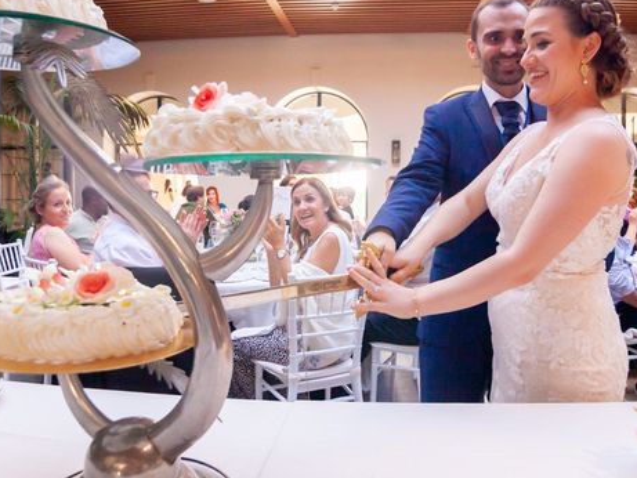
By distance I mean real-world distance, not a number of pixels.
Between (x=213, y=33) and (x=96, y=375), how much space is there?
28.5 feet

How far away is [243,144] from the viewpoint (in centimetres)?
77

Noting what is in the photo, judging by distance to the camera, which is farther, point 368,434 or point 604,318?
point 604,318

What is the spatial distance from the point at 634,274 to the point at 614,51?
332cm

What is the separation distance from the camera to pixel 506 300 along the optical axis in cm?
155

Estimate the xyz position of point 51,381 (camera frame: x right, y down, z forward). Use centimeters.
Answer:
(-133, 71, 307)

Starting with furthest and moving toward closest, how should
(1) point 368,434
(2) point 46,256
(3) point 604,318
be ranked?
1. (2) point 46,256
2. (3) point 604,318
3. (1) point 368,434

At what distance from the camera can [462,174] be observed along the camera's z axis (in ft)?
6.09

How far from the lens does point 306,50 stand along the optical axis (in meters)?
10.3

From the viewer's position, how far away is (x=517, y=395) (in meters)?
1.53

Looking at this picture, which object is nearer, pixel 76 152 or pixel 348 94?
pixel 76 152

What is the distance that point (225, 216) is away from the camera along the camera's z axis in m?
6.63

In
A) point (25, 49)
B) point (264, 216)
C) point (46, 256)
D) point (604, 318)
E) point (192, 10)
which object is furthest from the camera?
point (192, 10)

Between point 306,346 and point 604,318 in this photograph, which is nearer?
point 604,318

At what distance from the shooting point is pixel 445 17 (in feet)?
29.6

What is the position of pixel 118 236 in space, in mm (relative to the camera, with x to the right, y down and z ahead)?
(-1056, -14, 3195)

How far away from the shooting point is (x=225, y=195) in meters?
10.5

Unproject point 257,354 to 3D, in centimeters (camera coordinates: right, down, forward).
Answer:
(-33, 63, 330)

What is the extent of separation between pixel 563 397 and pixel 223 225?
14.6ft

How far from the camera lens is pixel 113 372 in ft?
8.62

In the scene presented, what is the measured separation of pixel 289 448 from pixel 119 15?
31.7ft

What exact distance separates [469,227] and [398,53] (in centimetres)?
883

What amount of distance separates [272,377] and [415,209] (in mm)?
2405
